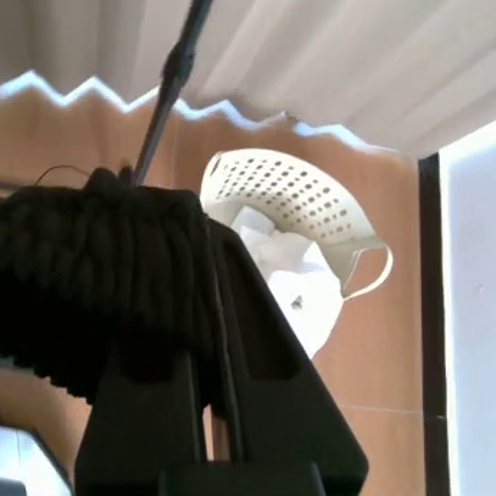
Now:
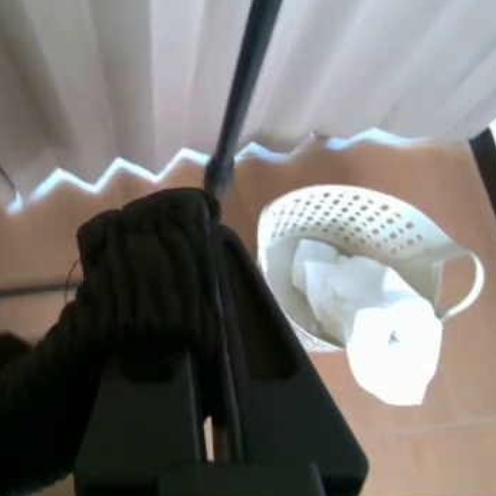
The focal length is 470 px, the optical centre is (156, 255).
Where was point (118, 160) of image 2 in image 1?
[93, 79]
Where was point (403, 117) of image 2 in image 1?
[368, 119]
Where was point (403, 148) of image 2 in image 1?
[360, 151]
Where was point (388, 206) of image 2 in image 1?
[330, 189]
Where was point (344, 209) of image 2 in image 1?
[290, 183]
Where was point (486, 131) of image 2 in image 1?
[434, 156]
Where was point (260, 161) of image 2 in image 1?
[229, 122]
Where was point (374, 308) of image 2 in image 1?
[289, 272]
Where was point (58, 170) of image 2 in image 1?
[30, 72]
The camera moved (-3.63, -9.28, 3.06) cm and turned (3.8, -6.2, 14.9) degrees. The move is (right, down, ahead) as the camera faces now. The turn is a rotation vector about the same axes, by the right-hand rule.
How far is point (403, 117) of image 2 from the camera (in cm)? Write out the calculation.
Same point in image 1: (368, 119)
Lens distortion: small
With the camera's turn undone = (368, 119) rotated by (-3.8, 6.2, -14.9) degrees = (386, 88)
Shift in y = 88 - 117 = -29 px
Pixels from centre = 88 - 255 = -167 px
Depth = (focal length * move down - pixels from centre * move ahead) / shift = (470 * (-9.28) - (-167) * 3.06) / (-29) = (-4361.6 - (-511.02)) / (-29) = -3850.58 / (-29) = 132.8 cm
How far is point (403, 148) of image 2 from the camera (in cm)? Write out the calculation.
Same point in image 1: (360, 151)
Lens distortion: small
With the camera's turn undone = (360, 151) rotated by (-3.8, 6.2, -14.9) degrees = (387, 121)
Shift in y = 121 - 148 = -27 px
Pixels from centre = 121 - 255 = -134 px
Depth = (focal length * move down - pixels from centre * move ahead) / shift = (470 * (-9.28) - (-134) * 3.06) / (-27) = (-4361.6 - (-410.04)) / (-27) = -3951.56 / (-27) = 146.4 cm
